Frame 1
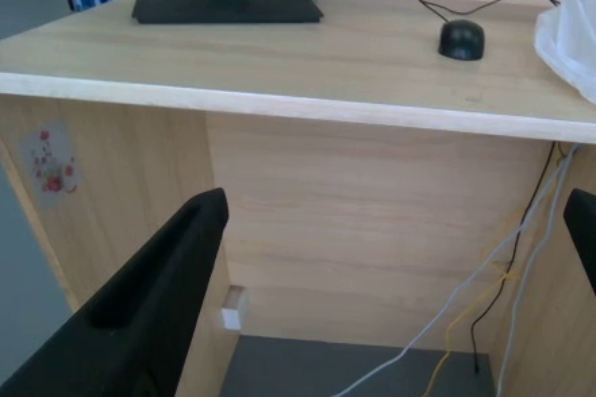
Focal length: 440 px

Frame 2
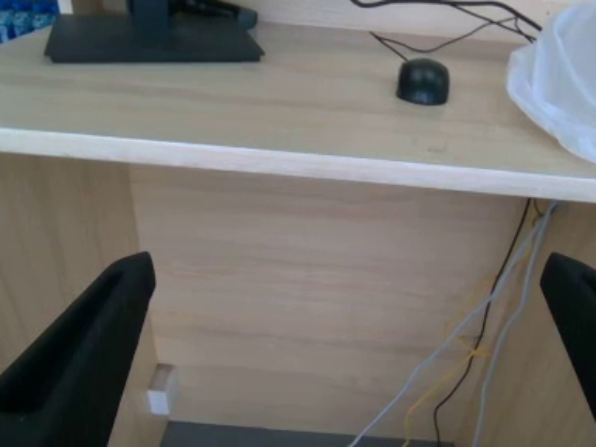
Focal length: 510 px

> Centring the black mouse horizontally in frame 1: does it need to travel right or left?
Left.
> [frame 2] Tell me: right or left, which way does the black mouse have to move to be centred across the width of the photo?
Left.
